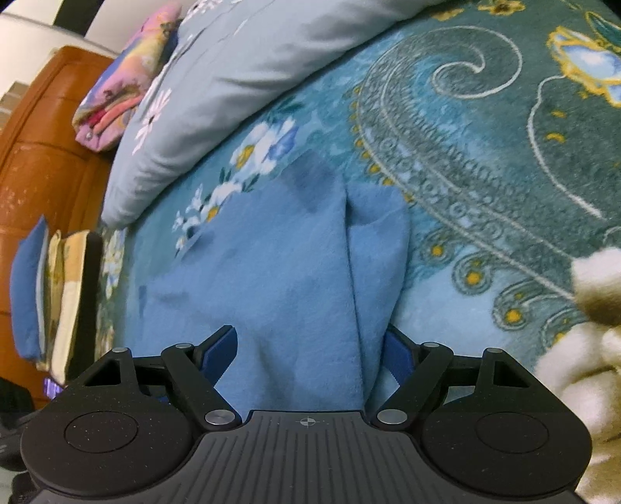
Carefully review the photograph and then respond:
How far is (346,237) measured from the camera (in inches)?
5.64

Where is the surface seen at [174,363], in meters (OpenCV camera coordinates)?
(-0.041, 0.031, 0.080)

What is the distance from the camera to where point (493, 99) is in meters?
0.131

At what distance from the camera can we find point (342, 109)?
21.4cm

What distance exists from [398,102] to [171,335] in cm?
26.8

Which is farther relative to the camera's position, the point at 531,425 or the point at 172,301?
the point at 172,301

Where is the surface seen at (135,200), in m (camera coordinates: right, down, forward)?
(-0.293, -0.112, 0.424)

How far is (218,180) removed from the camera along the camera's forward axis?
1.064 ft

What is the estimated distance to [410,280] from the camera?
15.1cm

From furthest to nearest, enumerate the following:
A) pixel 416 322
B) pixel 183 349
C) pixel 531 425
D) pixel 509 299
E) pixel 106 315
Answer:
pixel 106 315, pixel 416 322, pixel 509 299, pixel 183 349, pixel 531 425

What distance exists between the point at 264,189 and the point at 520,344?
19.5cm

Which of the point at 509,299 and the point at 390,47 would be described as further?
the point at 390,47

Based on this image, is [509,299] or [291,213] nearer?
[509,299]

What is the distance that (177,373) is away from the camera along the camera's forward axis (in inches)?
2.95

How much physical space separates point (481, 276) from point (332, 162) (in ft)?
0.444

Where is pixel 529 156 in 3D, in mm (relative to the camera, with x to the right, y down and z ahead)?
(121, -59, 115)

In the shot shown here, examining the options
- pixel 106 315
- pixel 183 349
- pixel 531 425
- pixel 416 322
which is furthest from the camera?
pixel 106 315

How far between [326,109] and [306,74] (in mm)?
55

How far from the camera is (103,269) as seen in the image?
0.679 meters

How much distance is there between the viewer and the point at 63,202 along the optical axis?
778 mm

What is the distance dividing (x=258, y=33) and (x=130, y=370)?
1.208ft

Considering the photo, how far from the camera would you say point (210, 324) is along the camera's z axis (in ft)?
0.658

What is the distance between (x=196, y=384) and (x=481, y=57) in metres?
0.245
